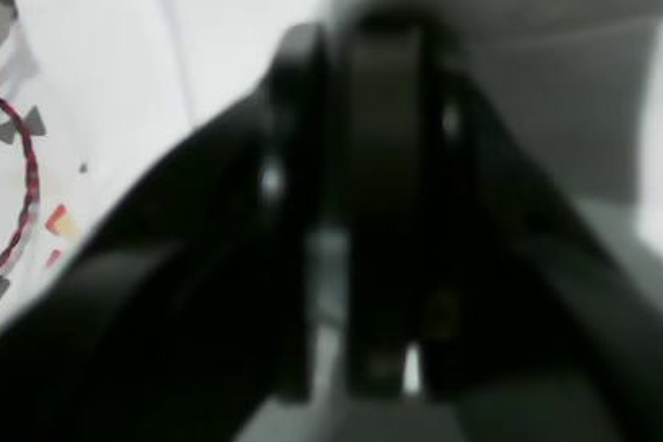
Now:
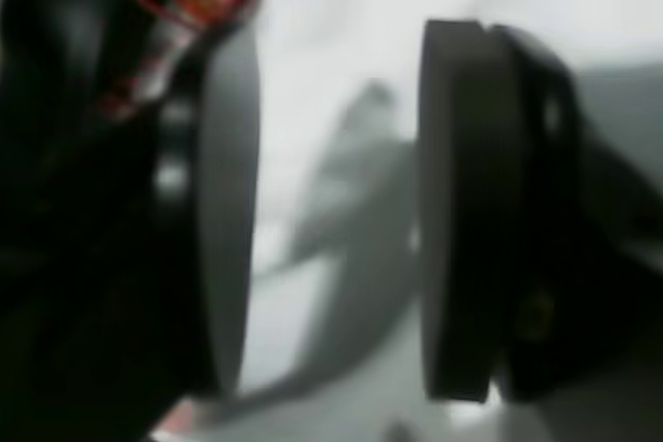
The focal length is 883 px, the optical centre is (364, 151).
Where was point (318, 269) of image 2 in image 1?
hidden
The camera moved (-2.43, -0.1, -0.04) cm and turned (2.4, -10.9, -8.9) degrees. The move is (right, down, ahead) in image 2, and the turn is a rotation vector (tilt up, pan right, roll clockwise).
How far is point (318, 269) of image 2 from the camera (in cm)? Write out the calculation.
Match in image 1: hidden, so can't triangulate
Depth: about 20.9 cm
